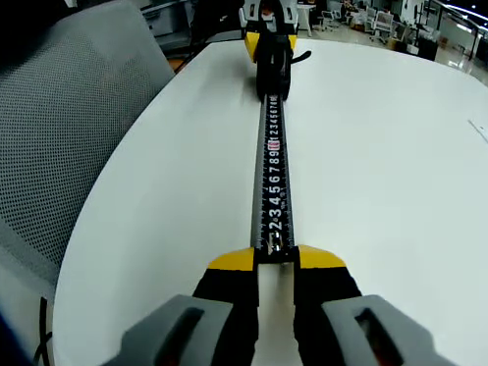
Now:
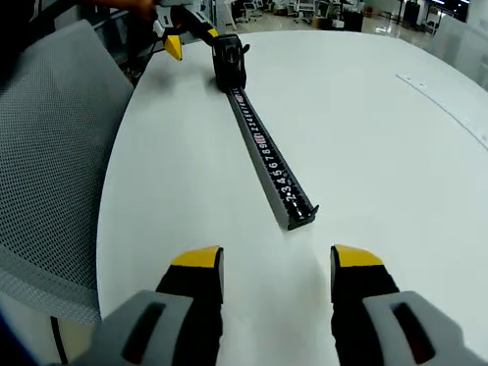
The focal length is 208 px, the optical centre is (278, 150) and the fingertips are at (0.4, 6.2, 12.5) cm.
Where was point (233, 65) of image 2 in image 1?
[274, 67]
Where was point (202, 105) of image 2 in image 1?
[234, 109]
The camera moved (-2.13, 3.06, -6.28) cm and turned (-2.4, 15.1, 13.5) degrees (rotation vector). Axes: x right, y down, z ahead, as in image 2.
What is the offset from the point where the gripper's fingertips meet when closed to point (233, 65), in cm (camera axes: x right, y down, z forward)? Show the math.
In image 1: (274, 67)
Lens distortion: too large to triangulate
Depth by eye ~ 29.8 cm
Right of the camera ~ -7.0 cm
Down from the camera ~ -13.3 cm
From the fingertips = (right, down, depth) - fingertips = (-7.0, -13.3, 29.8) - (0.4, 6.2, 12.5) = (-7.4, -19.5, 17.3) cm
Would the fingertips close on that exact spot? no
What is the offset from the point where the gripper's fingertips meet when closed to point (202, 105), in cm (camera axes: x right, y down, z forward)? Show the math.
In image 1: (234, 109)
Lens distortion: small
With the camera's turn undone = (234, 109) rotated by (2.4, -15.1, -13.5) degrees = (161, 115)
Parallax in x = 161 - 202 = -41 px
Pixels from centre = 161 - 278 = -117 px
Depth = (focal length * move right - pixels from centre * move ahead) / parallax = (208 * (-2.13) - (-117) * (-6.28)) / (-41) = (-443.04 - 734.76) / (-41) = -1177.8 / (-41) = 28.7 cm
Right of the camera ~ -11.2 cm
Down from the camera ~ -6.7 cm
From the fingertips = (right, down, depth) - fingertips = (-11.2, -6.7, 28.7) - (0.4, 6.2, 12.5) = (-11.6, -12.9, 16.2) cm
Would the fingertips close on that exact spot? no
